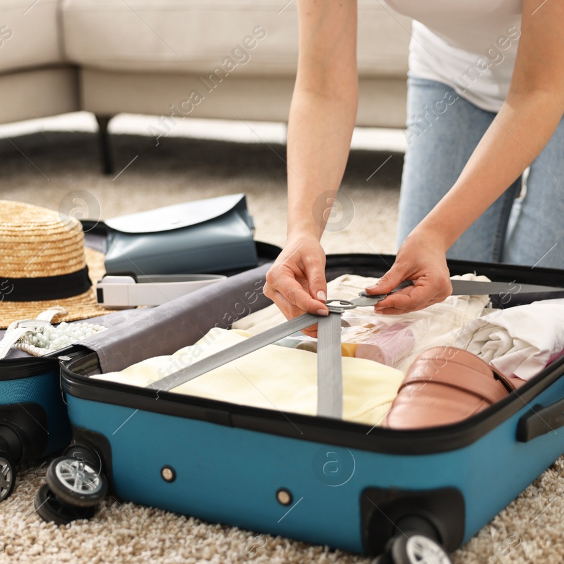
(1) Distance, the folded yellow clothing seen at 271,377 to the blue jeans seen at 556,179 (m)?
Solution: 0.71 m
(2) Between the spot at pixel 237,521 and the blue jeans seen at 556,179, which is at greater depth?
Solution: The blue jeans seen at 556,179, I'd say.
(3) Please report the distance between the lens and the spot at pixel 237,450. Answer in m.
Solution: Maybe 1.57 m.
